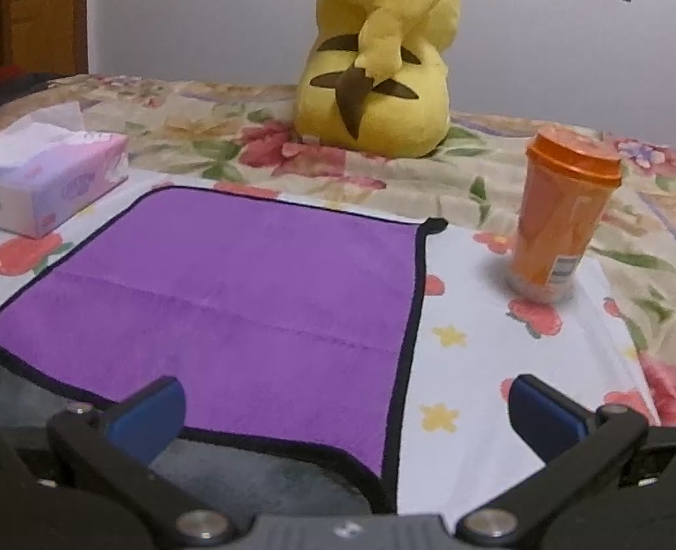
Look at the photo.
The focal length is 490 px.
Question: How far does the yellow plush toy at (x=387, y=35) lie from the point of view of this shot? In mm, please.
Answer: 585

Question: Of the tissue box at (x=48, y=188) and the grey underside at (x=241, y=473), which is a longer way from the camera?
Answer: tissue box

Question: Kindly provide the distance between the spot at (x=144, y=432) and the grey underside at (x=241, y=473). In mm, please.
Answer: 120

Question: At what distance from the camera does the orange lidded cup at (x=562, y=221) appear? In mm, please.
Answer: 344

